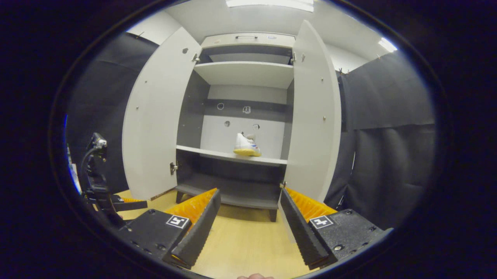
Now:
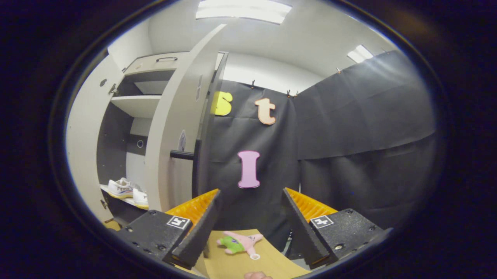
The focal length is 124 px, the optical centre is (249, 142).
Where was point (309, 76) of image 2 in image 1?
[354, 58]
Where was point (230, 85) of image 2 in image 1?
hidden
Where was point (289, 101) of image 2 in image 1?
[342, 78]
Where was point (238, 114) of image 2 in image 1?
hidden
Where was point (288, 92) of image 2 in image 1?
[340, 70]
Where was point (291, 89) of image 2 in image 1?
[342, 67]
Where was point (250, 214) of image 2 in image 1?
hidden
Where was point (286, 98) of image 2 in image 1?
[339, 75]
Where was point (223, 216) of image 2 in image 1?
hidden
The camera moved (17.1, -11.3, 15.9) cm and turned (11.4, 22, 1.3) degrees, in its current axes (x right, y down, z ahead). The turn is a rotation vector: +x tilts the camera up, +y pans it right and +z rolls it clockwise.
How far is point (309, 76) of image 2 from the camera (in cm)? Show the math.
Match in image 1: (354, 58)
Lens distortion: too large to triangulate
Depth ~ 132.9 cm
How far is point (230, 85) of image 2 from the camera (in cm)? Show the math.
Match in image 1: hidden, so can't triangulate
Depth ~ 104.8 cm
